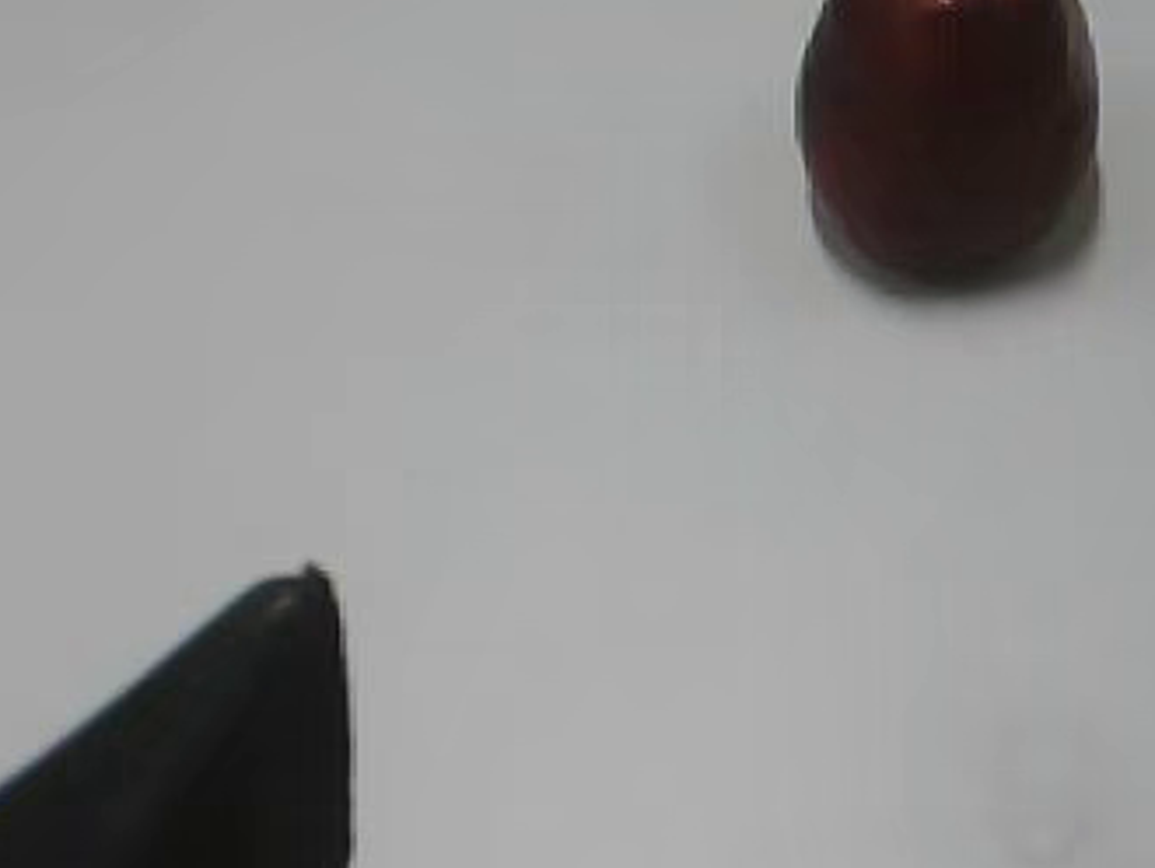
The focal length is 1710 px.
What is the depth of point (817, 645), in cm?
35.6
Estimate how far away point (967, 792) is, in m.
0.335
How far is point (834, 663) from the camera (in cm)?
35.4
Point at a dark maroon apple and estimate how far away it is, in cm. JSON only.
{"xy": [953, 64], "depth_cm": 37.1}
